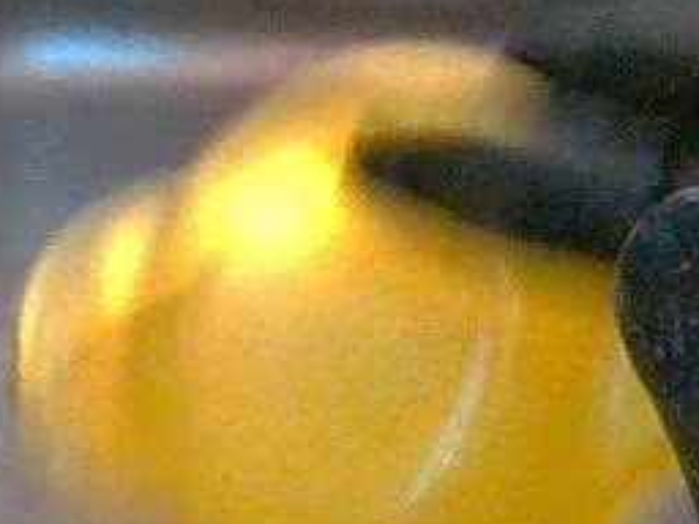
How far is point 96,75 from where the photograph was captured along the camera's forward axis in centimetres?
42.2

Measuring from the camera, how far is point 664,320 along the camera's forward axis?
10.1cm

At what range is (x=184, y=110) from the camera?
17.12 inches

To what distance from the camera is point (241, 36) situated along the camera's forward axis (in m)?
0.44

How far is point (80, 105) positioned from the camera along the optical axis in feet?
1.37

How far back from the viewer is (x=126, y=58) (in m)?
0.43

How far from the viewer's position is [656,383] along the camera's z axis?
10.4cm

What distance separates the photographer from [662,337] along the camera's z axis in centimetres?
10.2
